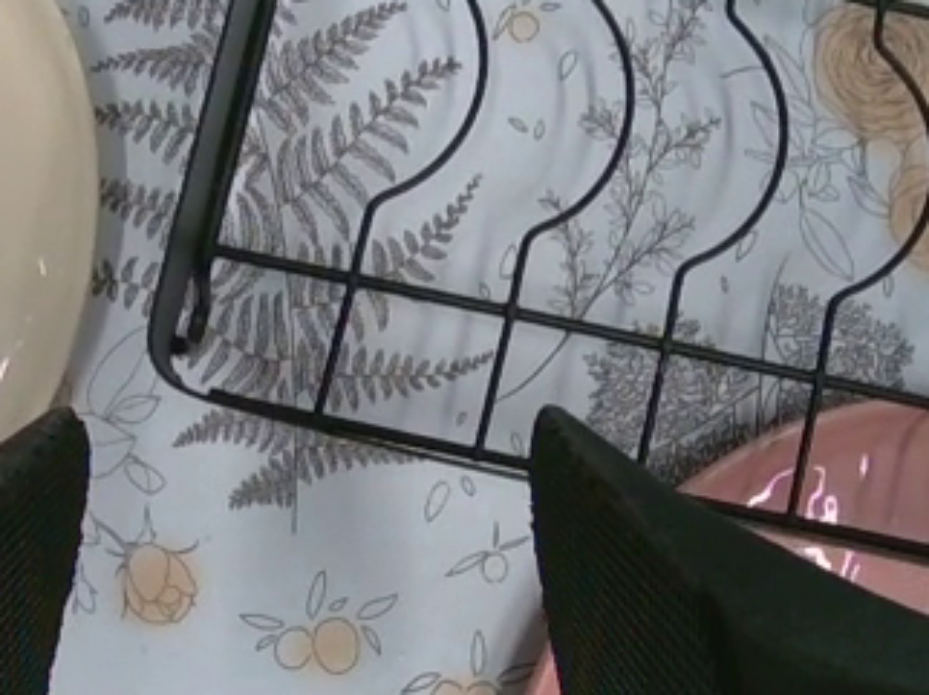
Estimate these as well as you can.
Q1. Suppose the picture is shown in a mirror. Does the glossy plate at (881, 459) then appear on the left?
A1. Yes.

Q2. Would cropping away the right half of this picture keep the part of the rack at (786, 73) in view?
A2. No.

